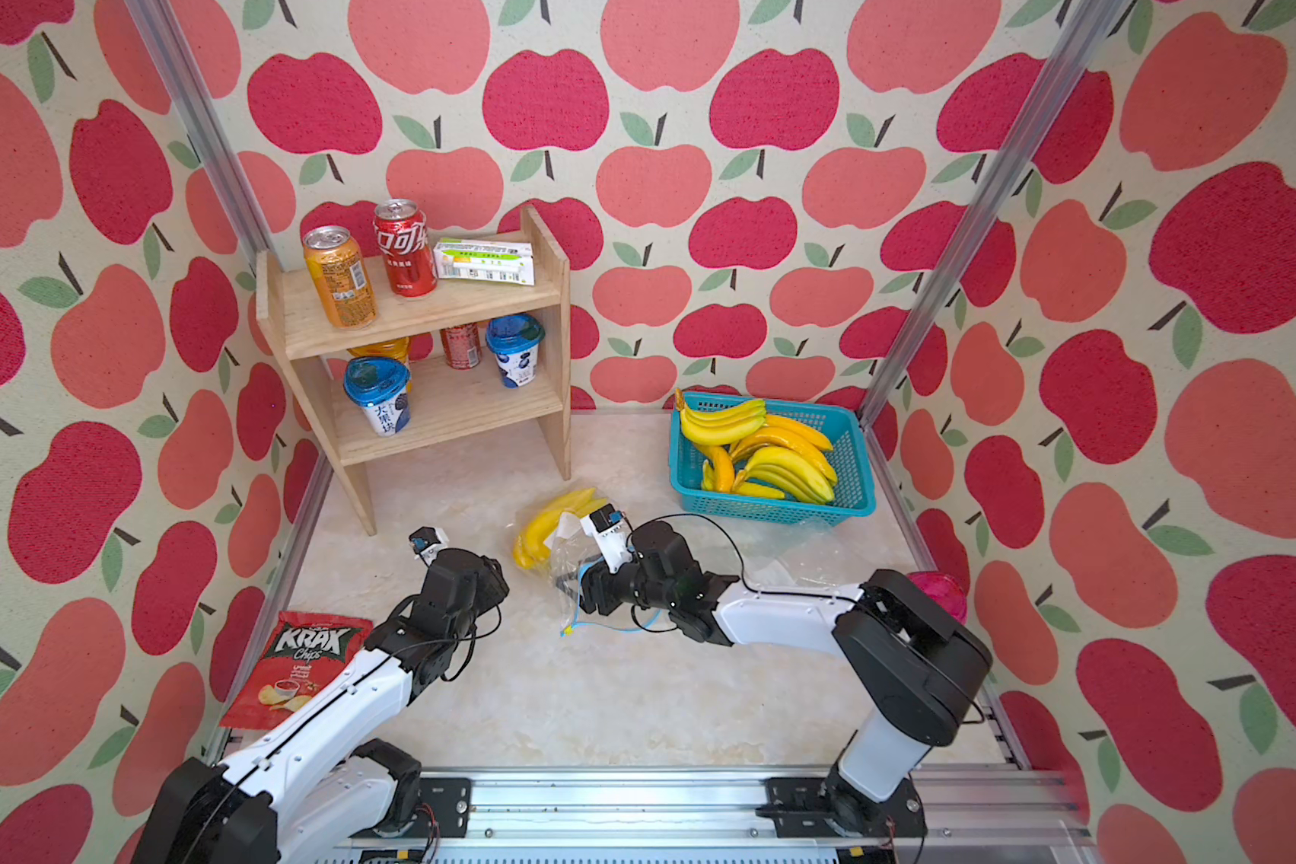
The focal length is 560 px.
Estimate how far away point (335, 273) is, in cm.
66.6
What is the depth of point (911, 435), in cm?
112.8
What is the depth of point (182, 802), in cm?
41.6
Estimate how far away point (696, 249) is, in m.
0.998
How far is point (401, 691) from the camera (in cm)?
56.9
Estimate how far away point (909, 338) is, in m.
1.086
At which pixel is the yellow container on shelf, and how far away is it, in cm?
(396, 349), 89.3 cm
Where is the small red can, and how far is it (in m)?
(463, 344), 0.954 m
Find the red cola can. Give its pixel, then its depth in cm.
(402, 229), 70.2 cm
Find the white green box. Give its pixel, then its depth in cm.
(508, 262), 77.5 cm
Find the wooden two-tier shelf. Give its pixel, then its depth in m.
(447, 406), 0.955 m
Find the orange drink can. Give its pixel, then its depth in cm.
(332, 256), 65.4 cm
